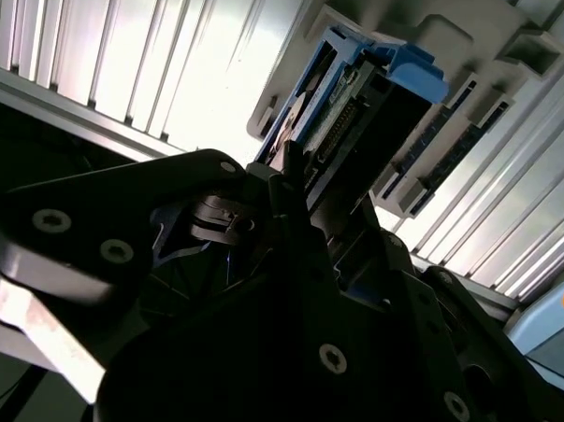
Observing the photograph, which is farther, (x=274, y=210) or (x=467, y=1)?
(x=467, y=1)

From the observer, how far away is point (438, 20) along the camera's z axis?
198 millimetres

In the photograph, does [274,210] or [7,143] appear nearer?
[274,210]

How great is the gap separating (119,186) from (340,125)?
0.079 metres

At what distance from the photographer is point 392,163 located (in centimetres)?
38.1

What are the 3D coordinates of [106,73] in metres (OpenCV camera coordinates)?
(-0.175, -0.137, 0.366)

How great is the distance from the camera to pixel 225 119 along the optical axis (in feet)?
1.254

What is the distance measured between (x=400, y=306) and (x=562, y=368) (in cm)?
55.1

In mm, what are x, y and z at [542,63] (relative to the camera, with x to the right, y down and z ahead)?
(217, -124, 301)

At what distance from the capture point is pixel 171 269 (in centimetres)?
145.8

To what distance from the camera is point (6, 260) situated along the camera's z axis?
6.6 centimetres

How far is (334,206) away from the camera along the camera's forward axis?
13.4cm

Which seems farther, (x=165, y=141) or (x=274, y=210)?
(x=165, y=141)

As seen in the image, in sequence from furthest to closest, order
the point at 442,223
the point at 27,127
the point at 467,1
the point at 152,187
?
1. the point at 27,127
2. the point at 442,223
3. the point at 467,1
4. the point at 152,187

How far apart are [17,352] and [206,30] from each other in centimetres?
32.9

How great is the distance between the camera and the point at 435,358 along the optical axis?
3.03 inches

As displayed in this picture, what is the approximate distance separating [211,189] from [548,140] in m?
0.402

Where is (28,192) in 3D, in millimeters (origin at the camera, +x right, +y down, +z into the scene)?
(-51, -4, 74)

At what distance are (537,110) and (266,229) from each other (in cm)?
37.4

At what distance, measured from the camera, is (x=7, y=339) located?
0.078 m

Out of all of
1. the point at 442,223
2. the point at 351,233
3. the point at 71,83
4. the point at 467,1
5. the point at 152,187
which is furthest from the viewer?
the point at 442,223

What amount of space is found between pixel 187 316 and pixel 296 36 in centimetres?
31.8

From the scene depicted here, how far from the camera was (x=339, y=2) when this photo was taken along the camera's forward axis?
0.316 meters
